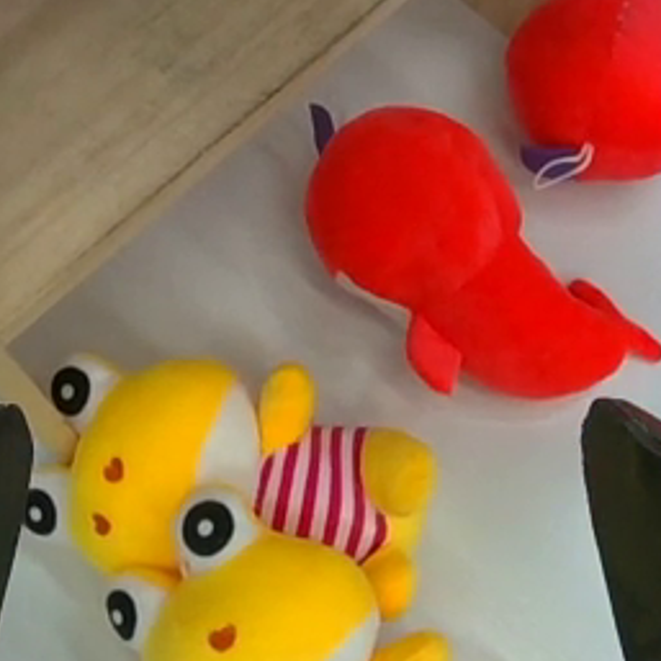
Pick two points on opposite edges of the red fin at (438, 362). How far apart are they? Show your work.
True size ≈ 3.4 cm
Opposite edges: (407, 334), (456, 379)
Apparent size = √((456 - 407)² + (379 - 334)²) = 67 px
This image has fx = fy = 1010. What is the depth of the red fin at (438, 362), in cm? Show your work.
Distance from the camera = focal length × true size / apparent size = 1010 × 3.4 / 67 = 51.3 cm
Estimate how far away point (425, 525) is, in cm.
53.9
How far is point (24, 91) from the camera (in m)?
0.385
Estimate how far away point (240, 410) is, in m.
0.478
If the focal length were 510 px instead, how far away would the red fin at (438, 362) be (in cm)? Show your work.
Distance from the camera = focal length × true size / apparent size = 510 × 3.4 / 67 = 25.9 cm
